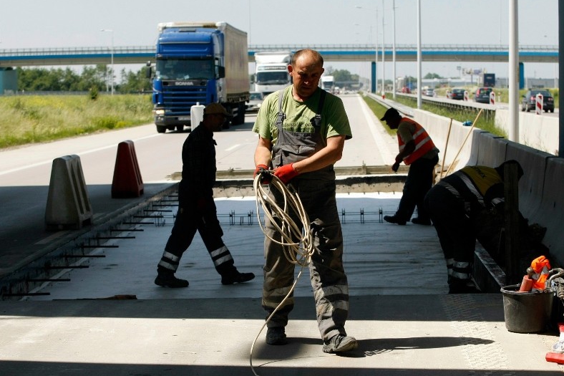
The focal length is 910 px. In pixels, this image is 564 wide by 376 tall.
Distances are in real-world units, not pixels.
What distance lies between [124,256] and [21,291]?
203cm

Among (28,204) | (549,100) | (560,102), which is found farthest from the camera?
(549,100)

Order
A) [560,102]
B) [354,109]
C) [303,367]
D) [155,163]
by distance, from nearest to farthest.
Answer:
[303,367], [560,102], [155,163], [354,109]

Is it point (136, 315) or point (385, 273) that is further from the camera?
point (385, 273)

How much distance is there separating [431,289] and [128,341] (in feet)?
11.5

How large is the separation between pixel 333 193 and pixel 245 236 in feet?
20.8

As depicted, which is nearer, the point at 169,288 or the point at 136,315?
the point at 136,315

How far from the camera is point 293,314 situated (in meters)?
7.07

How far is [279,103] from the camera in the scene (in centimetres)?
594

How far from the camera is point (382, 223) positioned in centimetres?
1327

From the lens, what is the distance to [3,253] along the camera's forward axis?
10336 mm

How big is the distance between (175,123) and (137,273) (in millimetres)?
27864

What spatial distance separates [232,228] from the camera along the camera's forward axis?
13179 millimetres

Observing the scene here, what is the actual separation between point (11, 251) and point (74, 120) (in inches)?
1474

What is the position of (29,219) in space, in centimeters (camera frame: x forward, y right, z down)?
(1353, -374, 47)

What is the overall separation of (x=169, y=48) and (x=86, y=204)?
25206 mm

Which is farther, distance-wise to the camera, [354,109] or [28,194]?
[354,109]

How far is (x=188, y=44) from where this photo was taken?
36.7 m

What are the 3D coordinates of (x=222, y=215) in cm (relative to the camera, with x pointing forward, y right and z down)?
(1416, -93, 43)

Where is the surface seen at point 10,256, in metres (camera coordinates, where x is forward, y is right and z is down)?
(10.03, -2.98, 0.75)

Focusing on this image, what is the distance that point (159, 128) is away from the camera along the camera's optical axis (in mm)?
39345

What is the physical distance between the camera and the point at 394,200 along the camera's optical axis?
15.8m

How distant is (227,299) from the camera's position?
7711 millimetres
